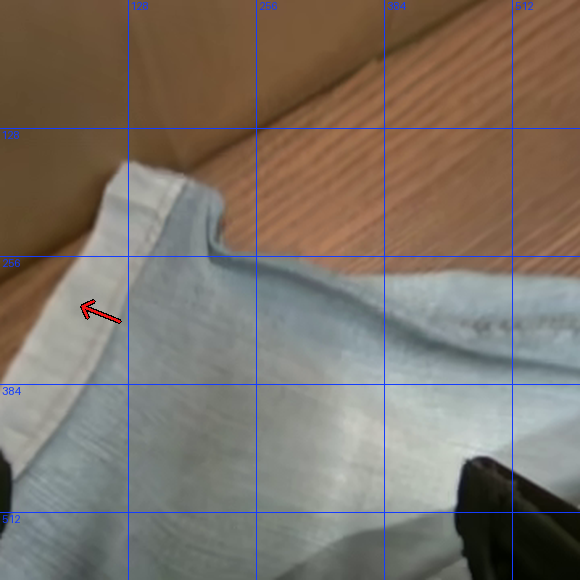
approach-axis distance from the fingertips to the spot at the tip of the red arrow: 0.157 metres
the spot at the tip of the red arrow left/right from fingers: 0.075 metres left
